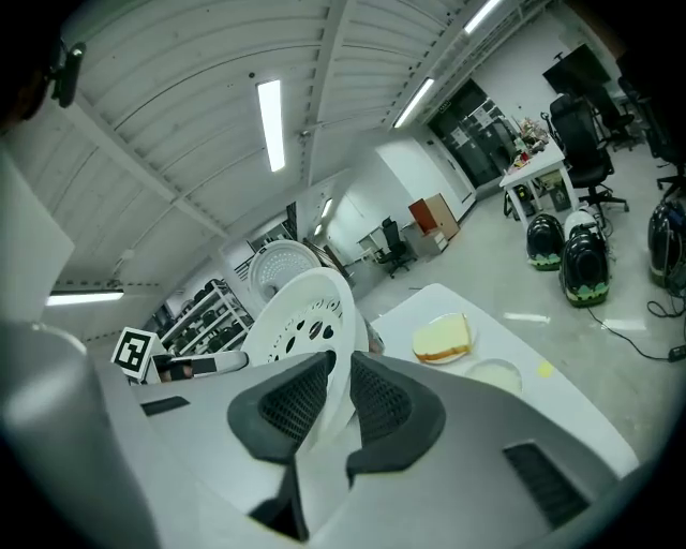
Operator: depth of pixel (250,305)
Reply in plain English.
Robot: Pixel (250,305) lies at roughly 288.5 cm from the camera.
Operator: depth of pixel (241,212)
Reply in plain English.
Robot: Pixel (241,212) lies at roughly 284.5 cm from the camera.
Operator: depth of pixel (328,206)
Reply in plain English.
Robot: Pixel (328,206) lies at roughly 489.9 cm from the camera.
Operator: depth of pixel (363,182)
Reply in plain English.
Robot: Pixel (363,182) lies at roughly 359.1 cm from the camera.
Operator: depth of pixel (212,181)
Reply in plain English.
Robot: Pixel (212,181) lies at roughly 169.9 cm from the camera.
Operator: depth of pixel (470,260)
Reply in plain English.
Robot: Pixel (470,260) lies at roughly 180.1 cm from the camera.
